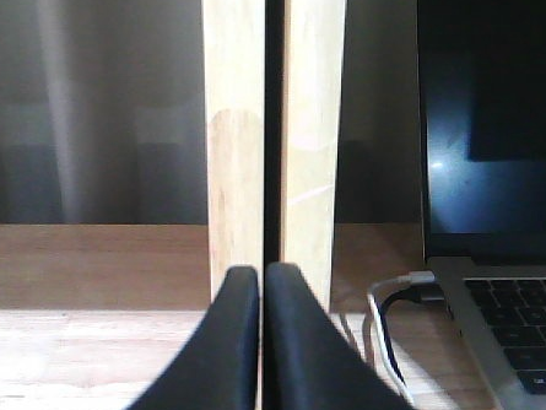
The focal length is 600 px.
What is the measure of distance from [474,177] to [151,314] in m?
0.253

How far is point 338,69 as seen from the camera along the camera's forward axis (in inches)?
6.93

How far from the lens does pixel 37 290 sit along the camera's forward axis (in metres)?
0.445

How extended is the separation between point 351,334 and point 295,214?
22.4cm

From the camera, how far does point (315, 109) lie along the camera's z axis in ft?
0.588

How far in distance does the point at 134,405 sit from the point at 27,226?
513 mm

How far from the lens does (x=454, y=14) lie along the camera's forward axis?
0.431m

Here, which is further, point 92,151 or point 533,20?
point 92,151

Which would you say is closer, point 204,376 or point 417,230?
point 204,376

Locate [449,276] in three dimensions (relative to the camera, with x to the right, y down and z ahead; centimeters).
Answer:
(12.6, 5.1, 44.2)

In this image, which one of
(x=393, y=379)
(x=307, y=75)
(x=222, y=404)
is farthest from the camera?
(x=393, y=379)

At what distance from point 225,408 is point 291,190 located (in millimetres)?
126

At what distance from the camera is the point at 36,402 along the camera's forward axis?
0.348 metres

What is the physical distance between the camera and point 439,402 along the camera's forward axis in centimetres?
35.3

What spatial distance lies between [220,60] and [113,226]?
1.289 feet

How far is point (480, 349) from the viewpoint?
1.224ft

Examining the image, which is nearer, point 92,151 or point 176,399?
point 176,399

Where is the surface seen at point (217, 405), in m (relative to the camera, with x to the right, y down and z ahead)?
(-0.006, 0.022, 0.069)

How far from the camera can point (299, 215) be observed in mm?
198

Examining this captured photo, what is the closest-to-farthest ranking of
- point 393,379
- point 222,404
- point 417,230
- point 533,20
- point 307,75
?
point 222,404
point 307,75
point 393,379
point 533,20
point 417,230

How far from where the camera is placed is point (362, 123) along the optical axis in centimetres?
55.9

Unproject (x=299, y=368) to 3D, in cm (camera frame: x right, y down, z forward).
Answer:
(0.3, 2.0, 7.7)

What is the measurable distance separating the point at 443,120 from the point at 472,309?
0.445 feet
